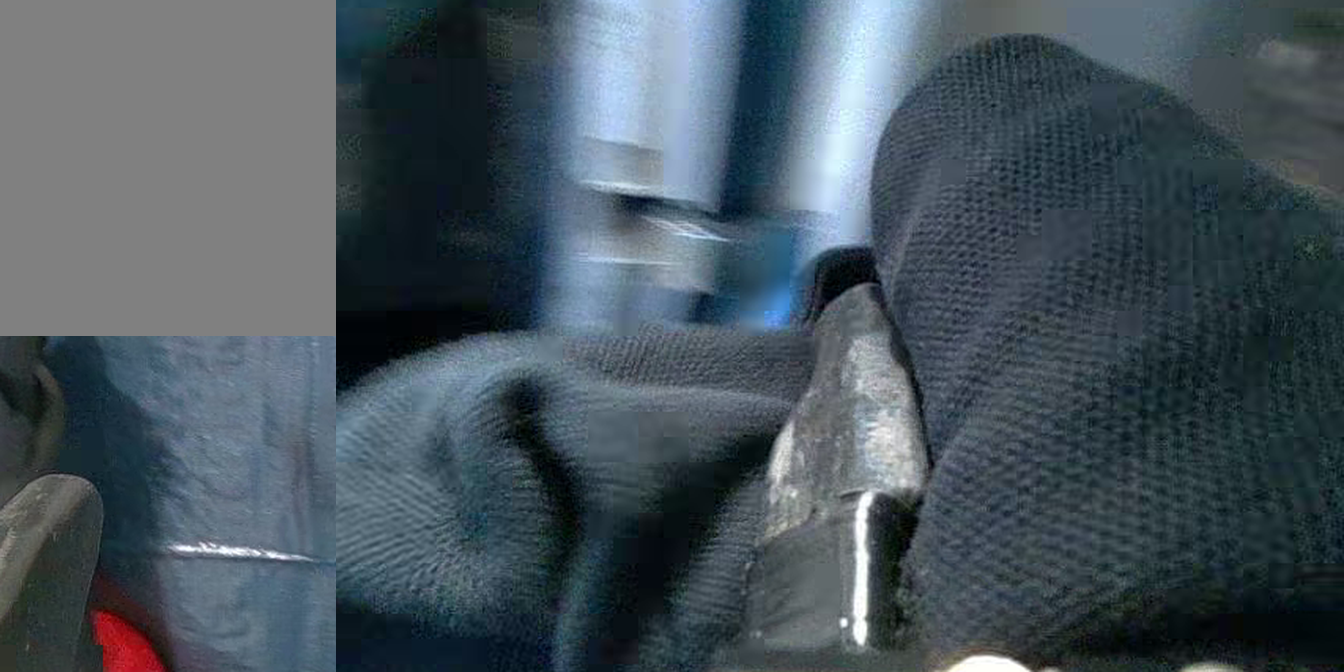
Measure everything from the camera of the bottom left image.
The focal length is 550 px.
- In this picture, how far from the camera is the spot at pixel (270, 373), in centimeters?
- 33.9 centimeters
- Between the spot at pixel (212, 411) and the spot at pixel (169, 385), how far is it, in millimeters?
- 33 millimeters
